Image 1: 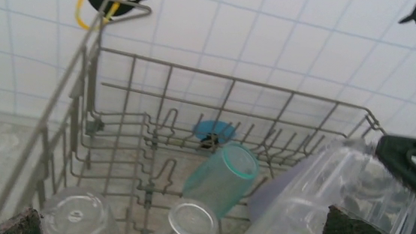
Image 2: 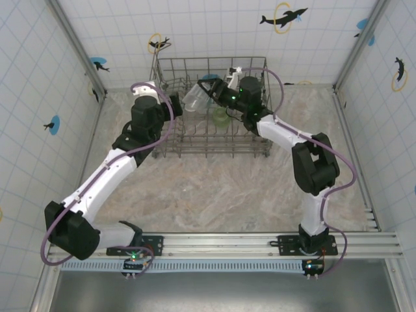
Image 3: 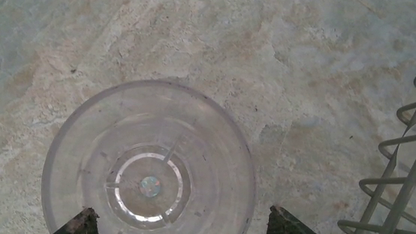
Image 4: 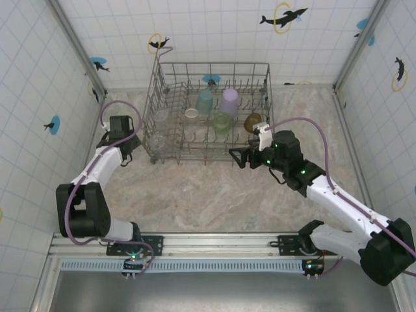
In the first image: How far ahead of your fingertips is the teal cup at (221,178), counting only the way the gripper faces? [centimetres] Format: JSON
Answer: {"result_cm": 23.3}
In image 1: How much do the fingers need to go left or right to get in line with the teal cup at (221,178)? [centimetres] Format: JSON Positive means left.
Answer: {"left_cm": -5.2}
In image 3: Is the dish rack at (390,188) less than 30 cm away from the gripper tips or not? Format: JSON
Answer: {"result": true}
